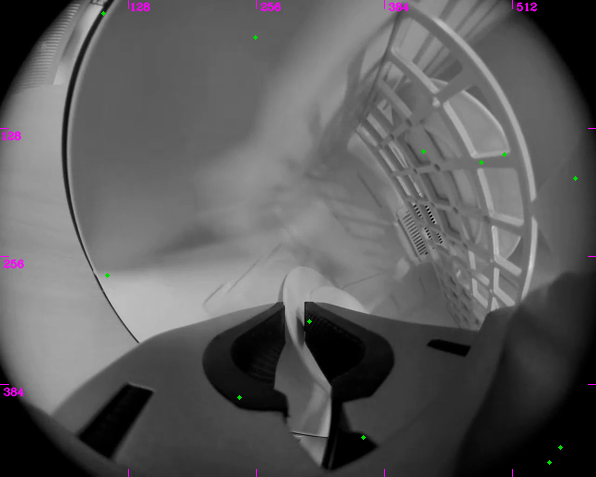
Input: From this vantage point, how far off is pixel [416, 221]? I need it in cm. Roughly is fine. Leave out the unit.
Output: 18
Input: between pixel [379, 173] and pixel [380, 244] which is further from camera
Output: pixel [380, 244]
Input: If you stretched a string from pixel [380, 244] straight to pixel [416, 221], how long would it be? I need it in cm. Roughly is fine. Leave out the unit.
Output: 7
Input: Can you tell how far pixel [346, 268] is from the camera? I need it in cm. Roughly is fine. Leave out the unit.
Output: 22
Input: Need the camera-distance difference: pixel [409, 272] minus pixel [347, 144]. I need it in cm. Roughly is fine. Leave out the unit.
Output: 3
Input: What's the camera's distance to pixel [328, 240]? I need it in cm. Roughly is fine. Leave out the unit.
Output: 21
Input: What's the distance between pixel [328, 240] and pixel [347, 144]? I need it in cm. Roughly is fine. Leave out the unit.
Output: 14
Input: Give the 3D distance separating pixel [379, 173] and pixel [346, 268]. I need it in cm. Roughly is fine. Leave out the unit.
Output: 15
